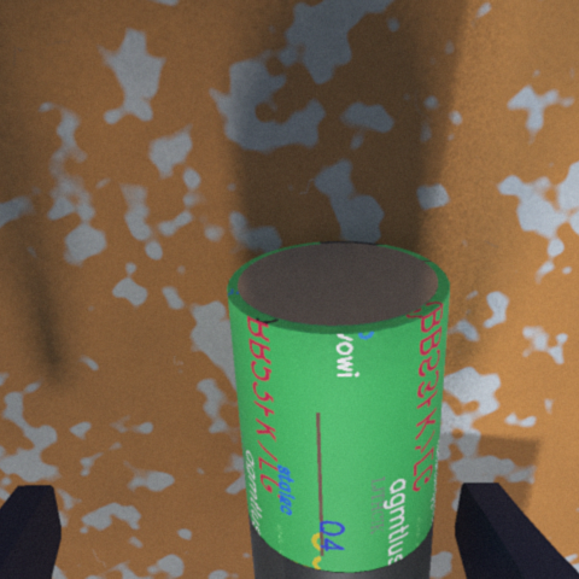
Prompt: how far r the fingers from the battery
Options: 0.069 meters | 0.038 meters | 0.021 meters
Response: 0.038 meters

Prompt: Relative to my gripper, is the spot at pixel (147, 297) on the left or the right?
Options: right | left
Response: left

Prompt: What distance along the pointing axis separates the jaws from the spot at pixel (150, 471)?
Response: 0.017 meters

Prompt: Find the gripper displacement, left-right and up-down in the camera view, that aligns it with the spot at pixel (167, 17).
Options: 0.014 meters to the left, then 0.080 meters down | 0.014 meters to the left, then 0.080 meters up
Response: 0.014 meters to the left, then 0.080 meters up

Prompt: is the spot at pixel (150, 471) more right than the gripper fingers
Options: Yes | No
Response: No

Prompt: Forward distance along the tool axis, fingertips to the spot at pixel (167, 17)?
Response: 0.018 meters

